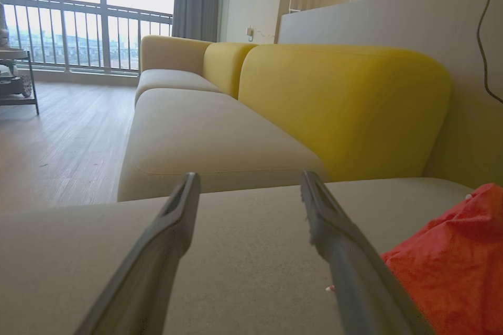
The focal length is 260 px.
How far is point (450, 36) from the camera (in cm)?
74.7
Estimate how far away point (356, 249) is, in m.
0.070
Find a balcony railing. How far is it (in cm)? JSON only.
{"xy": [79, 35], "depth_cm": 325.3}
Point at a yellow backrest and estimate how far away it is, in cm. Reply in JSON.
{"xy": [354, 97], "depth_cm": 71.9}
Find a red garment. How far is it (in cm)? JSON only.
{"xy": [487, 286], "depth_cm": 21.9}
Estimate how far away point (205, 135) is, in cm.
76.3
